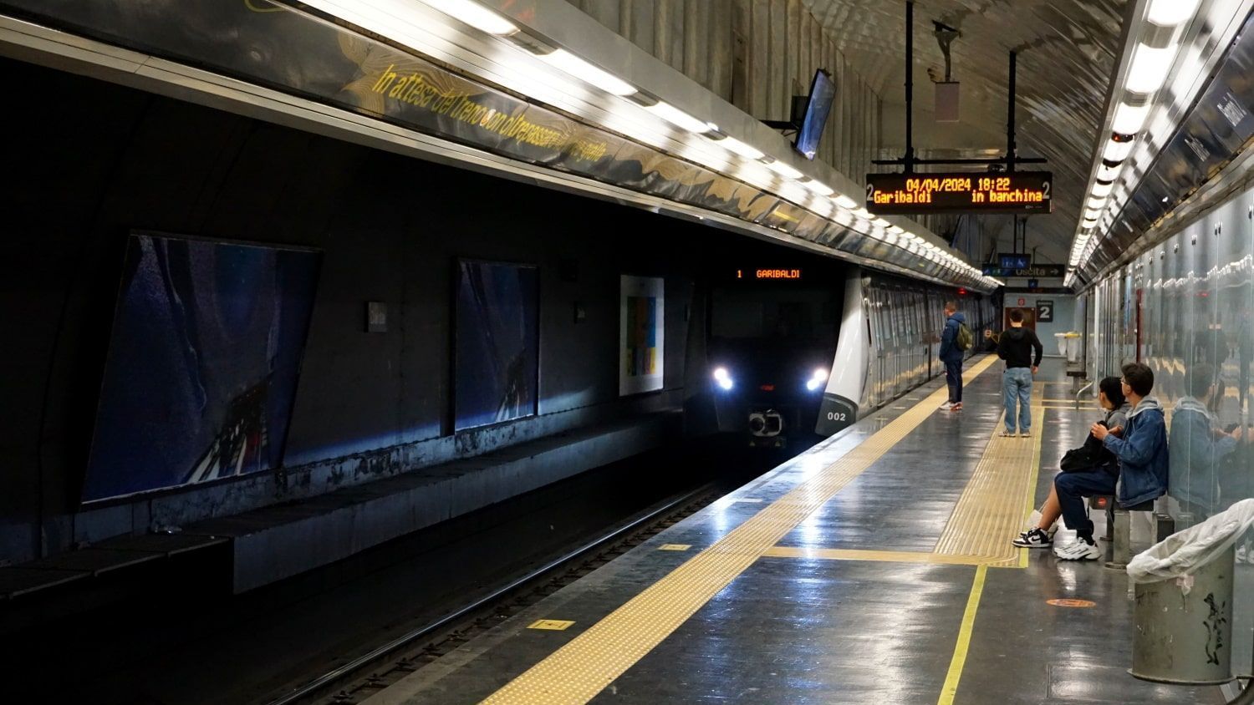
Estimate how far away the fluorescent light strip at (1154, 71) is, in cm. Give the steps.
Edges: (1125, 87), (1176, 46)
Physical span ≈ 28.2 cm
Span in pixels = √((1176 − 1125)² + (87 − 46)²) = 65 px
Focal length ≈ 1290 px
Depth = focal length × physical span / span in pixels = 1290 × 28.2 / 65 = 559.7 cm
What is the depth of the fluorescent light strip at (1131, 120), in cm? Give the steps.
Edges: (1112, 129), (1150, 105)
Physical span ≈ 24.2 cm
Span in pixels = √((1150 − 1112)² + (129 − 105)²) = 45 px
Depth = focal length × physical span / span in pixels = 1290 × 24.2 / 45 = 693.7 cm
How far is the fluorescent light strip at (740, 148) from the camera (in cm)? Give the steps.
Edges: (721, 139), (760, 158)
Physical span ≈ 33.5 cm
Span in pixels = √((760 − 721)² + (158 − 139)²) = 43 px
Depth = focal length × physical span / span in pixels = 1290 × 33.5 / 43 = 1005.0 cm
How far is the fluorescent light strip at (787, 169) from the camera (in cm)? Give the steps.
Edges: (771, 162), (801, 179)
Physical span ≈ 31.2 cm
Span in pixels = √((801 − 771)² + (179 − 162)²) = 34 px
Depth = focal length × physical span / span in pixels = 1290 × 31.2 / 34 = 1183.8 cm
